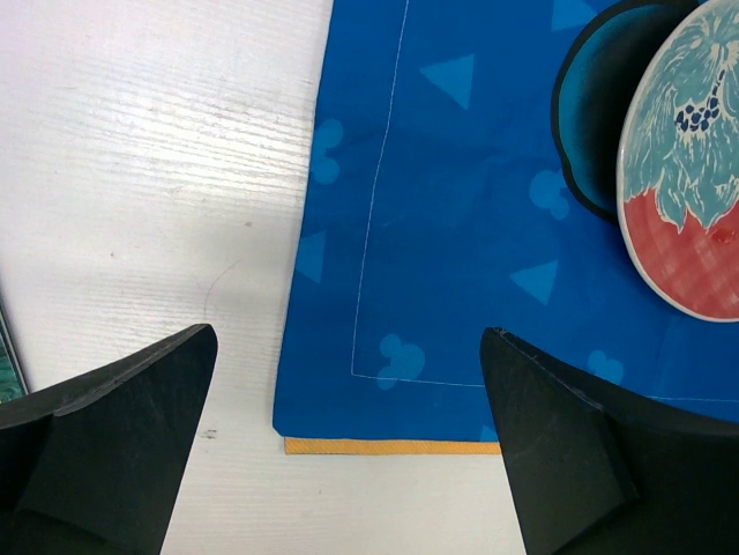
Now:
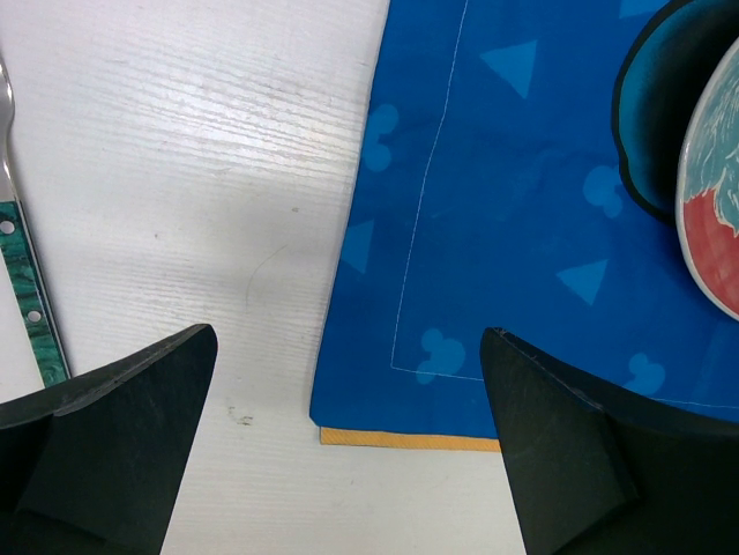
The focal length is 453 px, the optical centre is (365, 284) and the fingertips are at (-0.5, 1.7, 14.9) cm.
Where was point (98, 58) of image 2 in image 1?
[47, 85]
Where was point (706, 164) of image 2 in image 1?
[644, 165]
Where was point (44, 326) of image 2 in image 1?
[2, 348]
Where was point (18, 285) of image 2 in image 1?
out of view
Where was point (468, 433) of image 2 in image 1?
[433, 436]
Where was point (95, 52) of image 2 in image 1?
[44, 80]
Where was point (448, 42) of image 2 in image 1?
[389, 56]
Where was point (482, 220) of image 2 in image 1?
[432, 226]
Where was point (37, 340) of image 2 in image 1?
out of view
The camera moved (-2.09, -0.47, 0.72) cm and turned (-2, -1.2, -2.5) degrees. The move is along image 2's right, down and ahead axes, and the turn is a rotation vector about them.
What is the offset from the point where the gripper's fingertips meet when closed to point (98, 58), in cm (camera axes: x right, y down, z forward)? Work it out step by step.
Same point in image 1: (47, 85)
Lens distortion: small
Corrected for the turn = (47, 85) rotated by (2, 1.2, 2.5) degrees = (65, 55)
Parallax in x = 65 - 98 = -33 px
Pixels from centre = 65 - 365 = -300 px
Depth = (focal length * move right - pixels from centre * move ahead) / parallax = (453 * (-2.09) - (-300) * 0.72) / (-33) = (-946.77 - (-216)) / (-33) = -730.77 / (-33) = 22.1 cm
Right of the camera ≈ -13.2 cm
Down from the camera ≈ -11.2 cm
Offset = (right, down, depth) - fingertips = (-13.2, -11.2, 22.1) - (-0.5, 1.7, 14.9) = (-12.7, -12.9, 7.2) cm
Between the fingers? no
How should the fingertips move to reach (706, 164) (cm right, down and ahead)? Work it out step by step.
Same point in image 1: (644, 165)
Lens distortion: small
Corrected for the turn = (644, 165) rotated by (2, 1.2, 2.5) degrees = (665, 159)
Parallax in x = 665 - 706 = -41 px
Pixels from centre = 665 - 365 = 300 px
Depth = (focal length * move right - pixels from centre * move ahead) / parallax = (453 * (-2.09) - 300 * 0.72) / (-41) = (-946.77 - 216) / (-41) = -1162.77 / (-41) = 28.4 cm
Right of the camera ≈ 21.8 cm
Down from the camera ≈ -7.6 cm
Offset = (right, down, depth) - fingertips = (21.8, -7.6, 28.4) - (-0.5, 1.7, 14.9) = (22.3, -9.3, 13.5) cm
Between the fingers? no
